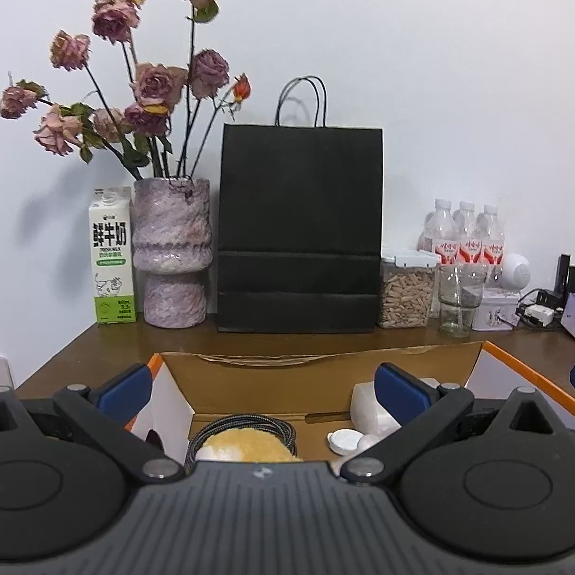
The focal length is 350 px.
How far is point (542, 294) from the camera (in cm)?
63.0
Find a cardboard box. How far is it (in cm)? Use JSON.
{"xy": [307, 392], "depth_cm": 31.3}
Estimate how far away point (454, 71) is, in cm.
56.3
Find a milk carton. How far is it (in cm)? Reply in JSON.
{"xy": [114, 305], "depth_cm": 56.6}
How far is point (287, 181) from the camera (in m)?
0.52
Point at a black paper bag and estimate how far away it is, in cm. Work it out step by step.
Pixel: (299, 246)
Edge pixels: (296, 332), (302, 127)
Size in the image = sqrt((302 - 296)^2 + (332 - 127)^2) = 205 px
True size: about 32.3 cm
Distance from the camera = focal length * true size / size in the image = 350 * 32.3 / 205 = 55.1 cm
